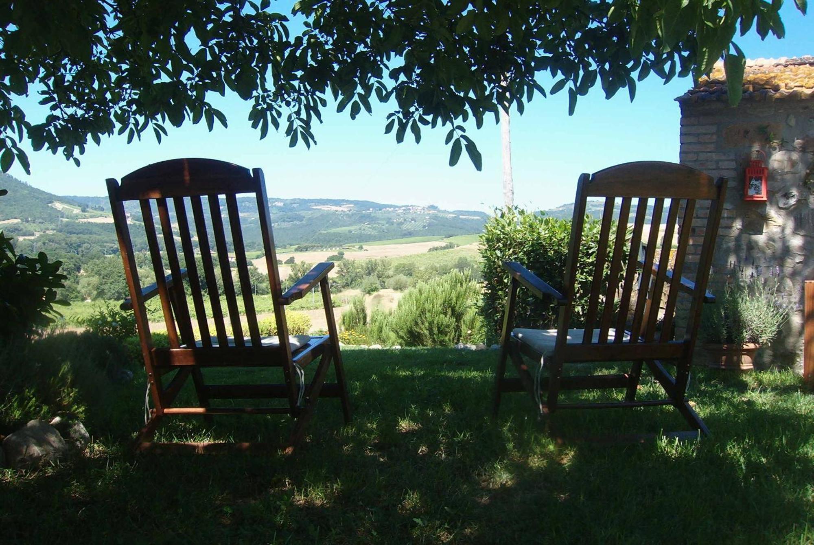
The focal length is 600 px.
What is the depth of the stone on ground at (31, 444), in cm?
231.2
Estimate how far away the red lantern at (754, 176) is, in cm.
452.7
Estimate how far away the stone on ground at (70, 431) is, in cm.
252.9
